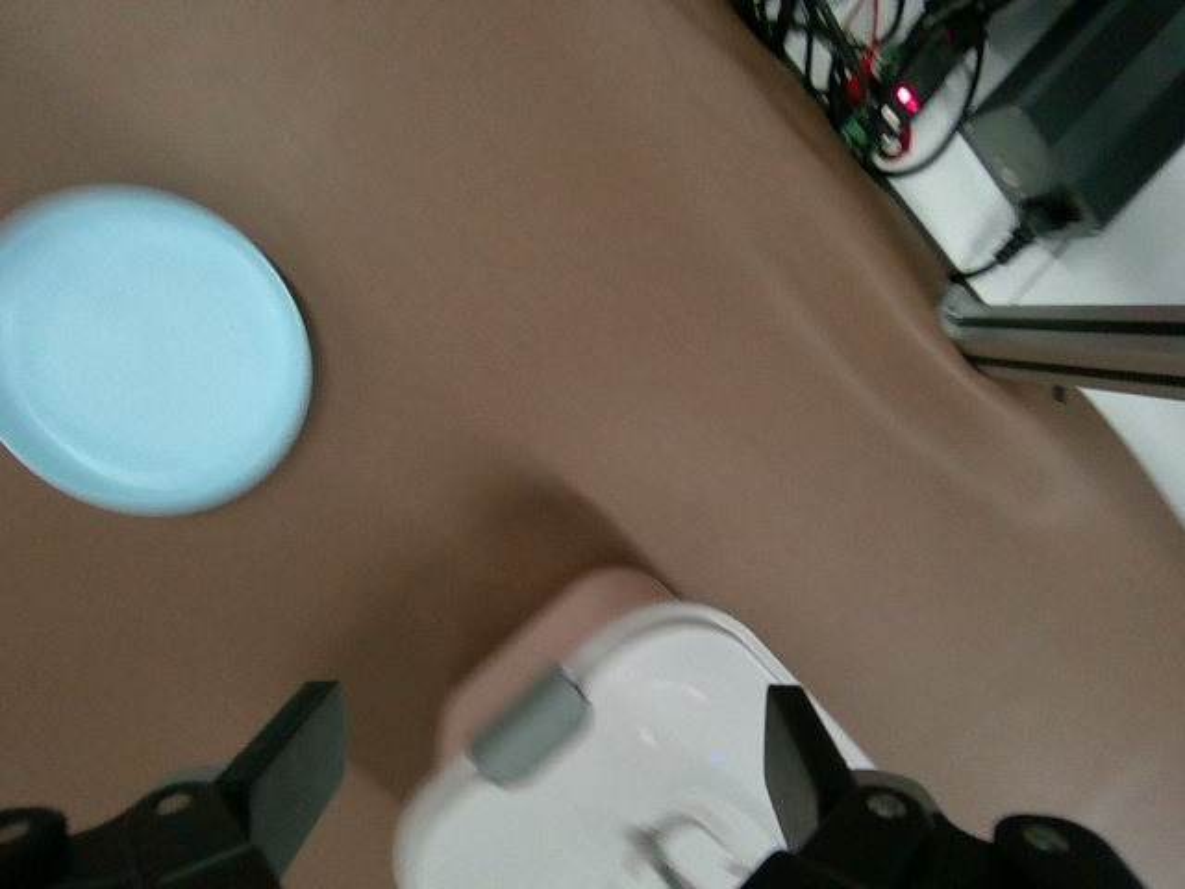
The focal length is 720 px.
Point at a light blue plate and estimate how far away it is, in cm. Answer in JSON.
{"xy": [158, 362], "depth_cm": 43.3}
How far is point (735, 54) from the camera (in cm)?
47.8
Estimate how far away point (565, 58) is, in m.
0.454
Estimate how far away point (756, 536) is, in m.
0.547
